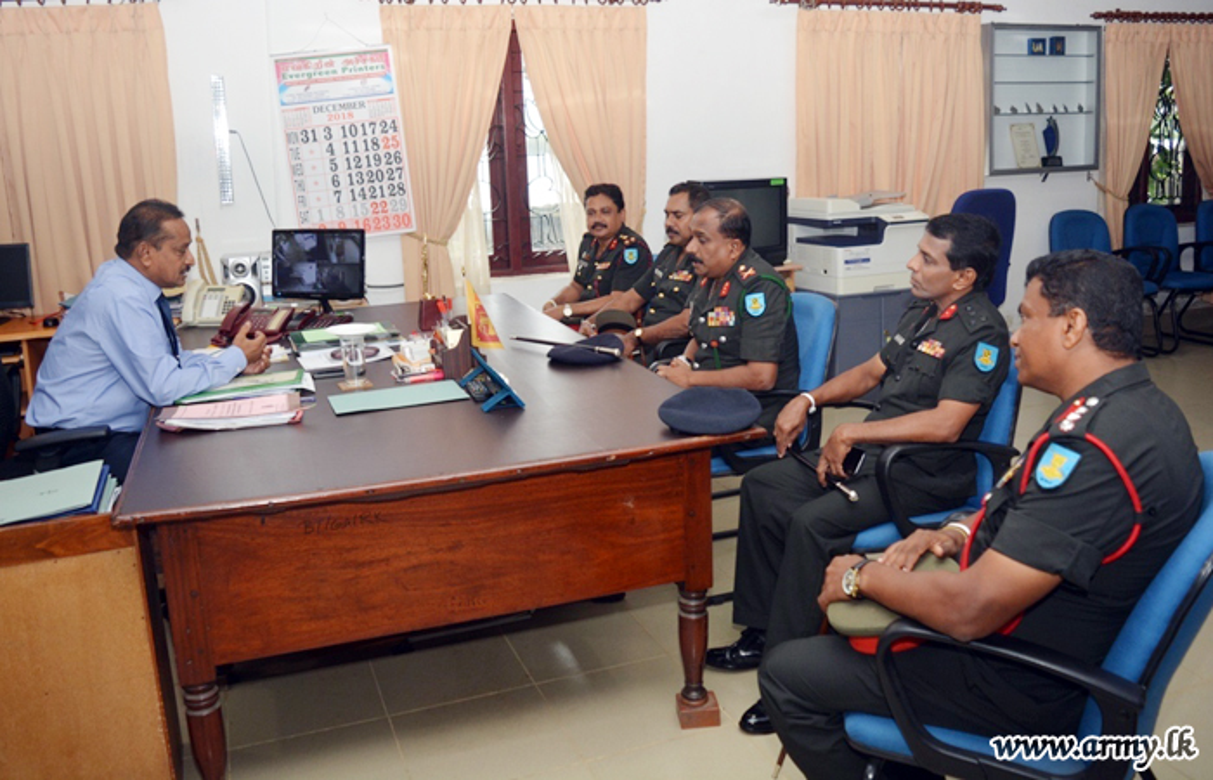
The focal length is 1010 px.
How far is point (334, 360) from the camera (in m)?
3.392
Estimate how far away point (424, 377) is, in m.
3.039
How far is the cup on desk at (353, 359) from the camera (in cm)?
306.8
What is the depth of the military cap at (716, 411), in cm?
240.8
